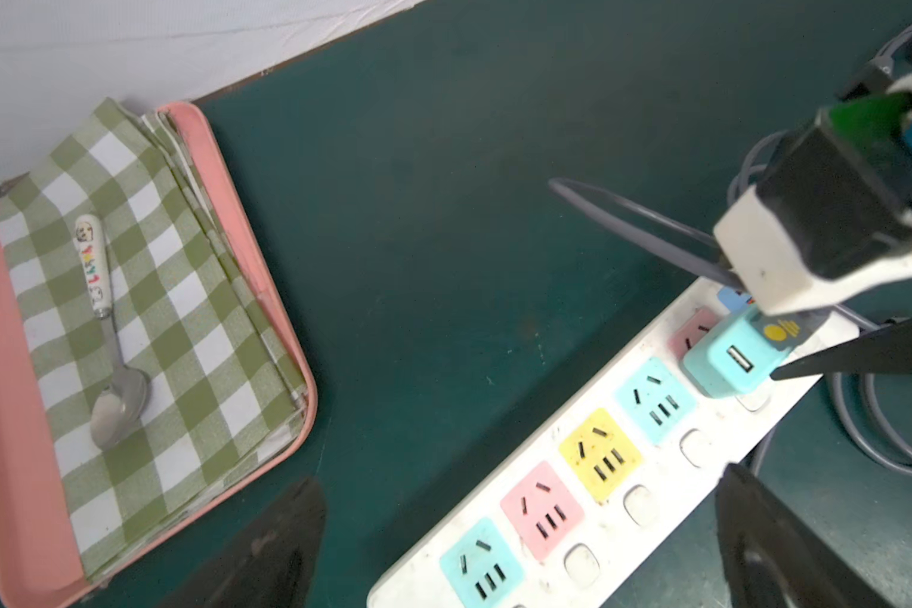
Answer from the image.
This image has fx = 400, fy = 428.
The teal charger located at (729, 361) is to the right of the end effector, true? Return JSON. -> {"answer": true}
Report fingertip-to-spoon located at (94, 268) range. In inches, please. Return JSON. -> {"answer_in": 15.0}
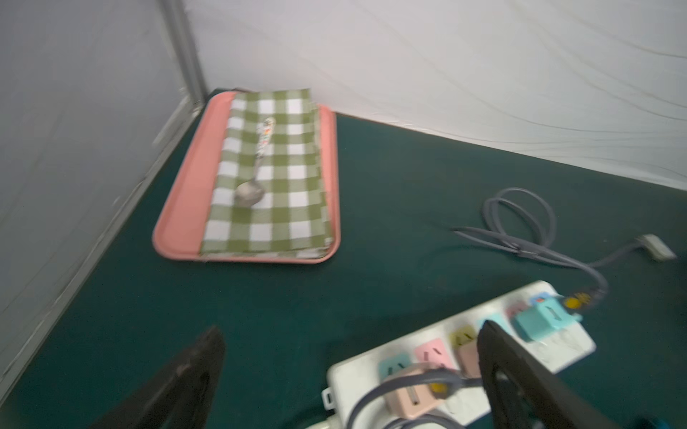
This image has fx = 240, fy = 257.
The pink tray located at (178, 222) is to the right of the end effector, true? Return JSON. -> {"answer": false}
